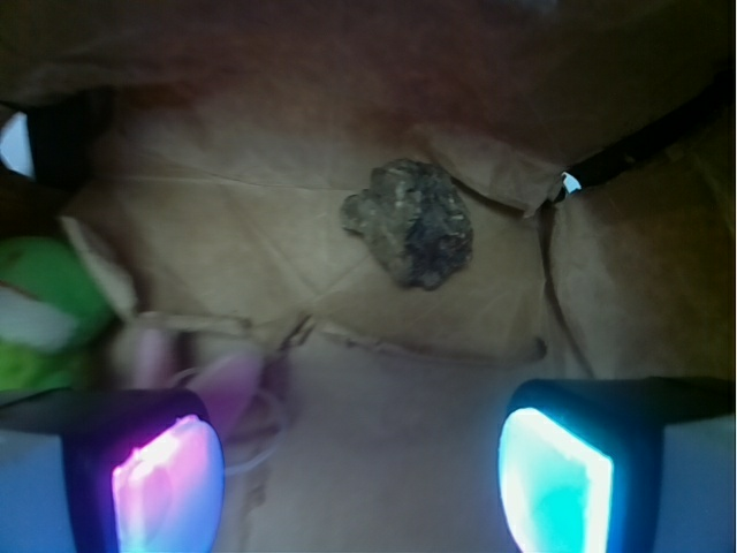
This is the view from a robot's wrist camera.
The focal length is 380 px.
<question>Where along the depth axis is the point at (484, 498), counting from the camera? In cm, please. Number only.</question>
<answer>10.4</answer>
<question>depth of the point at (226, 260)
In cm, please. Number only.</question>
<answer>11.4</answer>
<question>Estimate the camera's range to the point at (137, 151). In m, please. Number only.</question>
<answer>0.115</answer>
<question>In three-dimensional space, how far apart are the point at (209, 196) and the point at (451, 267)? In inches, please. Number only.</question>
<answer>3.1</answer>
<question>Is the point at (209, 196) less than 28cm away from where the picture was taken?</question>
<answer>Yes</answer>
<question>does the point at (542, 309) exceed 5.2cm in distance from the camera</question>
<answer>Yes</answer>
